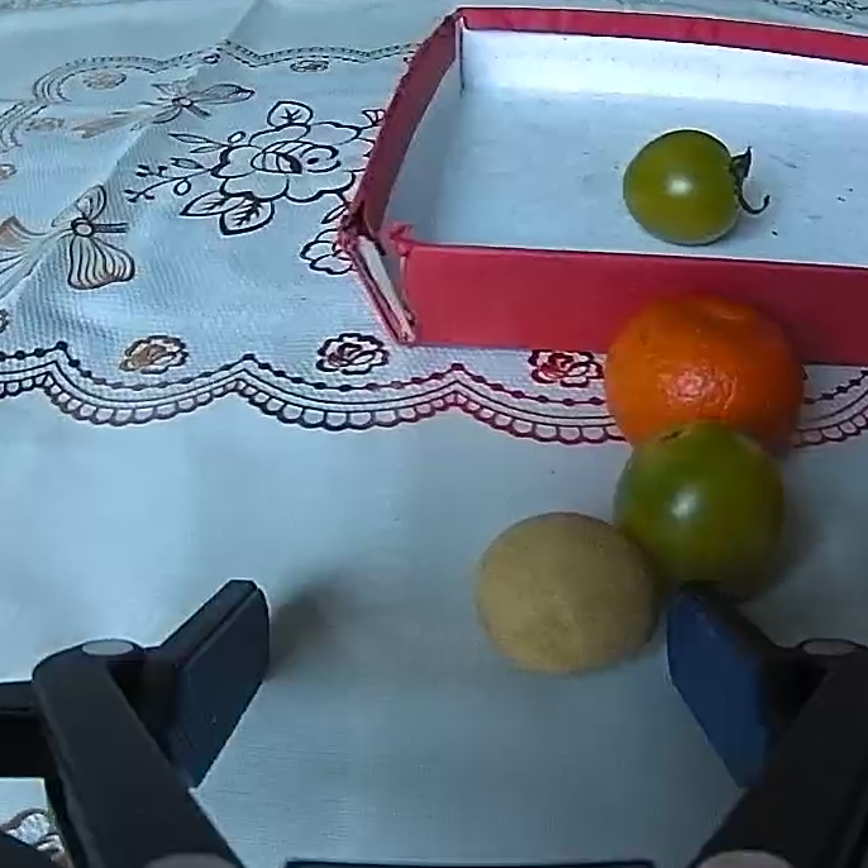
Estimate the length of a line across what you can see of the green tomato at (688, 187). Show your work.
Actual size ≈ 3.8 cm
Edges: (622, 197), (746, 179)
Size in the image = √((746 − 622)² + (197 − 179)²) = 125 px
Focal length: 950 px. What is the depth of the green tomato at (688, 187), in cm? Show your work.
Depth = focal length × actual size ÷ size in the image = 950 × 3.8 ÷ 125 = 28.9 cm
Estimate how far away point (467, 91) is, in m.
0.380
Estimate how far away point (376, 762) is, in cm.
14.8
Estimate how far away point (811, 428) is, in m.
0.218
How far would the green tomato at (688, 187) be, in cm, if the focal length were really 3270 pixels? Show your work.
Depth = focal length × actual size ÷ size in the image = 3270 × 3.8 ÷ 125 = 99.4 cm
